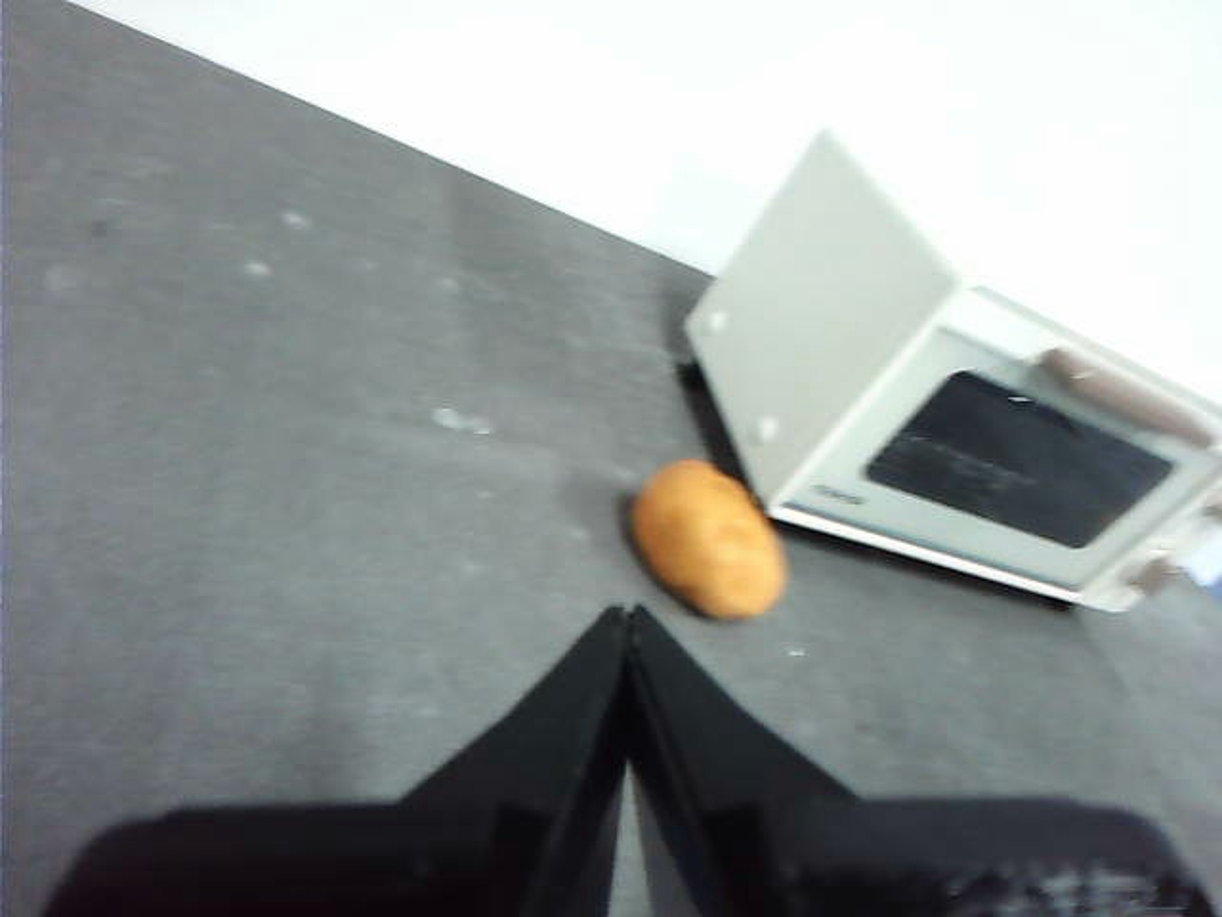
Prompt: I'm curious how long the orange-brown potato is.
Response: That's around 9.4 cm.

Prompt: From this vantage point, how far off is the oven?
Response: Close to 51.0 cm.

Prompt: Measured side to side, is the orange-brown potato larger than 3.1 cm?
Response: Yes.

